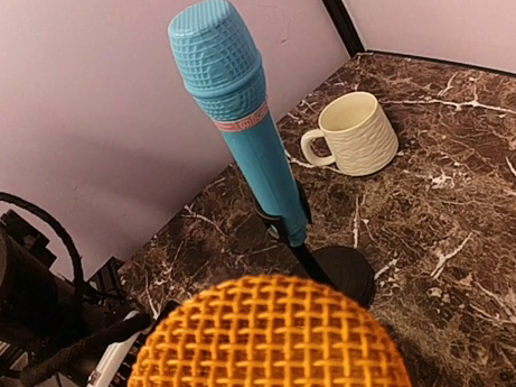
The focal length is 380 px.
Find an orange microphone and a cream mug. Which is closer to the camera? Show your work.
Orange microphone: at (269, 365), depth ~ 6.4 cm
Cream mug: at (372, 149), depth ~ 51.6 cm
Compare the depths: 6.4 < 51.6
Answer: orange microphone
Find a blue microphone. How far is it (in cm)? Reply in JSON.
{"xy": [217, 56], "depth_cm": 17.8}
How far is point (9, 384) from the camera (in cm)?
61.8
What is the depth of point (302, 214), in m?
0.318
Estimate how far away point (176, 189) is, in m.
0.769
